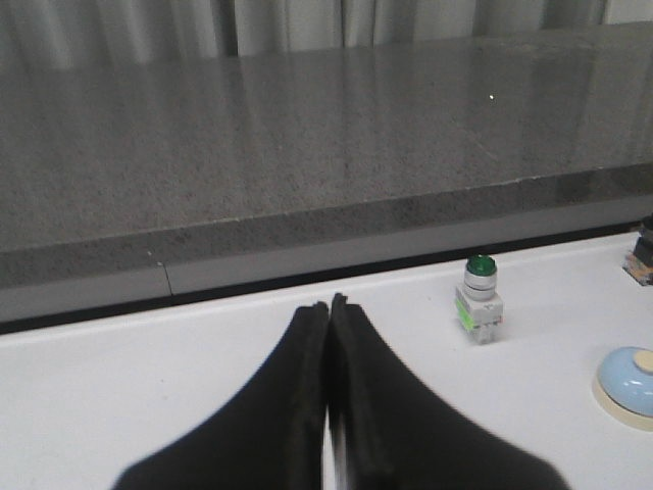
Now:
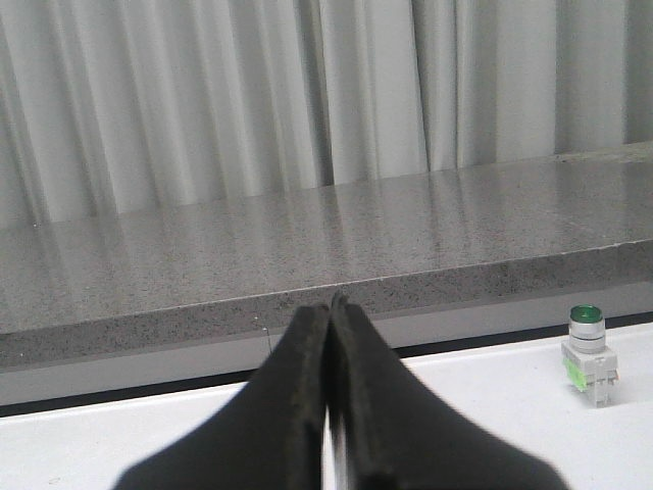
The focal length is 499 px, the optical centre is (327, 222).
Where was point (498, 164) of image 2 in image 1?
[415, 44]
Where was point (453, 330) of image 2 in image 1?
[356, 258]
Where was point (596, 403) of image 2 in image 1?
[480, 341]
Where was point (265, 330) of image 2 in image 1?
[161, 264]
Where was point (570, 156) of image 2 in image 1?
[487, 42]
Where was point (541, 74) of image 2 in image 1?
out of view
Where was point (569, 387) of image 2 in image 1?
[457, 322]
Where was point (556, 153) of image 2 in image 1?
[474, 35]
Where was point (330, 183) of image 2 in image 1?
[233, 53]
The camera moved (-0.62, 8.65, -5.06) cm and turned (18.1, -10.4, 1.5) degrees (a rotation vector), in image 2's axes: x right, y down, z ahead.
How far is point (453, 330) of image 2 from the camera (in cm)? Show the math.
Match in image 1: (356, 258)
Lens distortion: small
Corrected for the turn = (356, 258) rotated by (-18.1, 10.4, -1.5) degrees = (459, 428)
Disparity in y = 428 − 330 = 98 px
Pixels from centre = 428 − 222 = 206 px
Depth = (focal length × move down − pixels from centre × move ahead) / disparity = (499 × 8.65 − 206 × (-5.06)) / 98 = (4316.35 − (-1042.36)) / 98 = 5358.71 / 98 = 54.7 cm
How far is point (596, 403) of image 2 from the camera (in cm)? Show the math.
Match in image 1: (480, 341)
Lens distortion: small
Corrected for the turn = (480, 341) rotated by (-18.1, 10.4, -1.5) degrees = (625, 541)
Disparity in y = 541 − 403 = 138 px
Pixels from centre = 541 − 222 = 319 px
Depth = (focal length × move down − pixels from centre × move ahead) / disparity = (499 × 8.65 − 319 × (-5.06)) / 138 = (4316.35 − (-1614.14)) / 138 = 5930.49 / 138 = 43.0 cm
